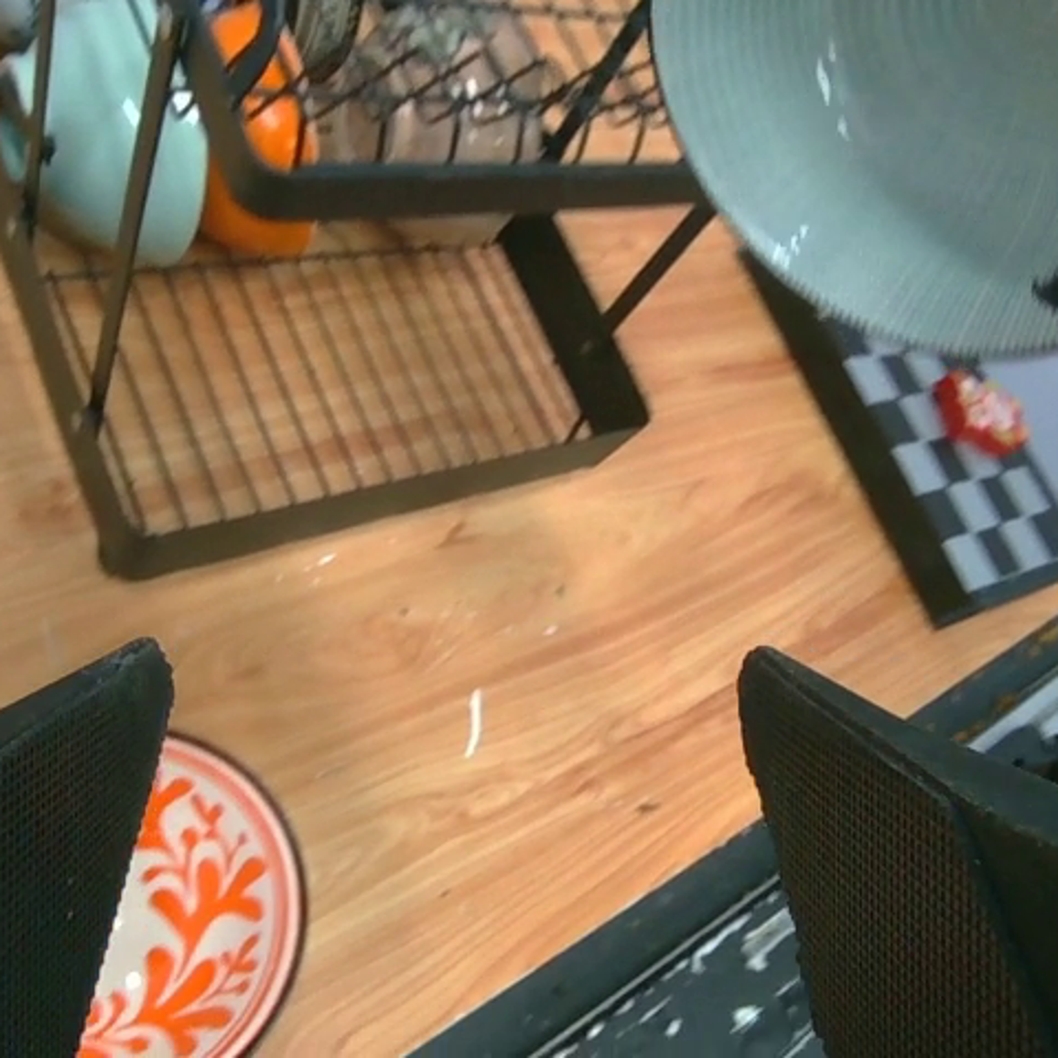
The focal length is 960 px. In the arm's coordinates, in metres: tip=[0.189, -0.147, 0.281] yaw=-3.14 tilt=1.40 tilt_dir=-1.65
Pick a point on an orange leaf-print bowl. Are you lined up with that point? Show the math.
Orange leaf-print bowl: at (201, 959)
Spot straight below the gripper: (176, 883)
Gap right in the image ≈ 0.013 m
Gap up in the image ≈ -0.025 m
Image right, in the arm's axes = (cos(yaw), sin(yaw)) = (cos(-3.14), sin(-3.14)) = (-1.000, -0.002)
Image up, in the arm's axes = (-sin(yaw), cos(yaw)) = (0.002, -1.000)
Move = gap right * image right + gap up * image up = 0.013 * (-1.000, -0.002) + (-0.025) * (0.002, -1.000) = (-0.013, 0.025) m
Goal = tip + move = (0.189, -0.147) + (-0.013, 0.025) = (0.176, -0.122) m
Distance to move = sqrt((-0.013)^2 + 0.025^2) = 0.028 m
Lined up (within 0.02 m)? 0.028 >= 0.02, so no
